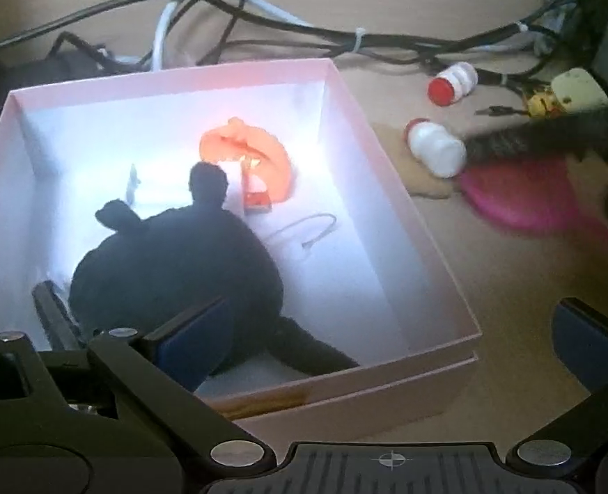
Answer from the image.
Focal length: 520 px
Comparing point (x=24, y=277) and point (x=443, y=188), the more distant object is point (x=443, y=188).
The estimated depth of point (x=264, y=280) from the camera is 0.21 metres.
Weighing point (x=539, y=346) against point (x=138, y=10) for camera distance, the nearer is point (x=539, y=346).
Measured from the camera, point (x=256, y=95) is 0.29 metres away.
